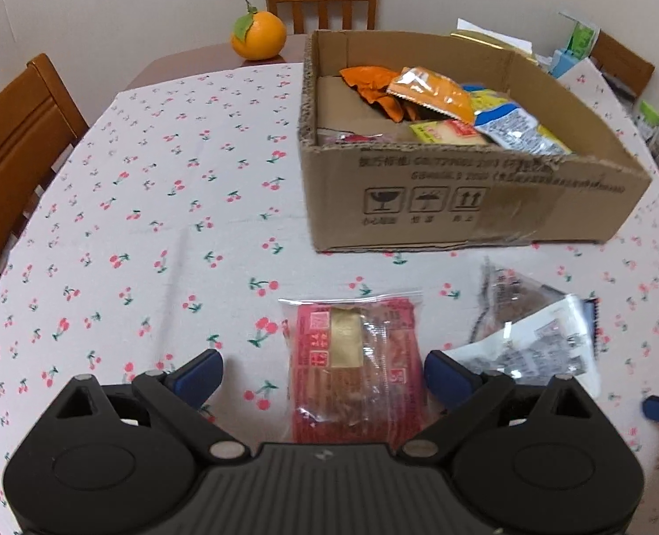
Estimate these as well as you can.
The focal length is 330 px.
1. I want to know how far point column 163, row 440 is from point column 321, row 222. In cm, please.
It comes to 14 centimetres.
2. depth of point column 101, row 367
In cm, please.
About 15 centimetres.
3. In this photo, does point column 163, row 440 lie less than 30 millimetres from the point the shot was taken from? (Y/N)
N
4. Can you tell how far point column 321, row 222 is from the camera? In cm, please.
17 centimetres from the camera.
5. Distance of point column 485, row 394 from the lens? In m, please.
The camera is 0.08 metres from point column 485, row 394.
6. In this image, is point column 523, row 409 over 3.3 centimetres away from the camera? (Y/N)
Y
